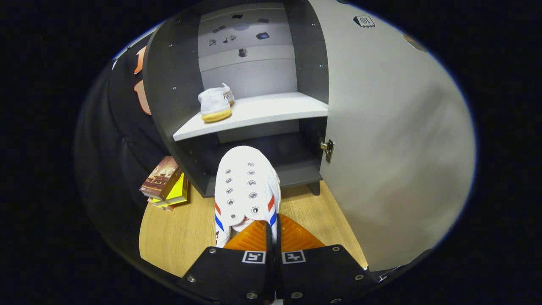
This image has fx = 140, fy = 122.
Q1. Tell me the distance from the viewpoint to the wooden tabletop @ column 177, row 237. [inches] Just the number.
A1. 12.4

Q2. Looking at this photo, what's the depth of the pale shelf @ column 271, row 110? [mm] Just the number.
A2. 265

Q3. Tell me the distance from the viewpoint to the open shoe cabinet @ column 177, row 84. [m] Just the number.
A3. 0.227

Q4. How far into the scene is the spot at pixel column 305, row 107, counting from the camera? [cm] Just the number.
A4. 26.6

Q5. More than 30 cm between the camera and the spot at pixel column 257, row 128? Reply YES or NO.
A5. YES.

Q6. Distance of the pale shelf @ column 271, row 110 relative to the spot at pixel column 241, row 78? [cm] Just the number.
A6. 25.9

